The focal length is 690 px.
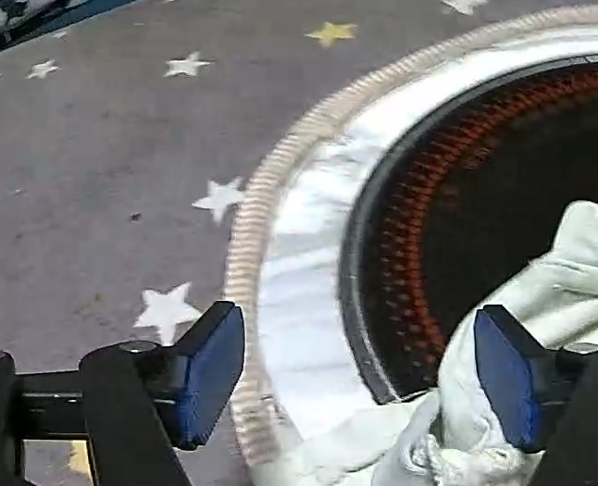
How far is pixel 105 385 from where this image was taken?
98mm

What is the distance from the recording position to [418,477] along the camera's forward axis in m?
0.174

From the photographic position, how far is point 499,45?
32.6 cm

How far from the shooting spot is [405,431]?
18.6cm

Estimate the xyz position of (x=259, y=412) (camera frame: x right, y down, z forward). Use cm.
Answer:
(-1.3, 5.3, 21.4)

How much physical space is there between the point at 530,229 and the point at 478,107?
7.8cm

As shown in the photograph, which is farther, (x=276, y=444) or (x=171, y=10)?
(x=171, y=10)

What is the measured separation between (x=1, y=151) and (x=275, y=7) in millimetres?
184

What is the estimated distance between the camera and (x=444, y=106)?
30.5cm

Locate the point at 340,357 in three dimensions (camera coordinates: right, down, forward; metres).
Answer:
(0.013, 0.037, 0.222)

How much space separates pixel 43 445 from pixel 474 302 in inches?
6.12

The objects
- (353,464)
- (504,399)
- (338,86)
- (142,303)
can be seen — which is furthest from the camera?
(338,86)

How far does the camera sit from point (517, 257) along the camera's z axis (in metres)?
0.237

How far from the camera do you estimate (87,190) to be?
0.315m

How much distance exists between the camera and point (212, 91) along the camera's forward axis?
0.351 metres

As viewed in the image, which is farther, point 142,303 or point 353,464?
point 142,303

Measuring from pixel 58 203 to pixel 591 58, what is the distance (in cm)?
26.5
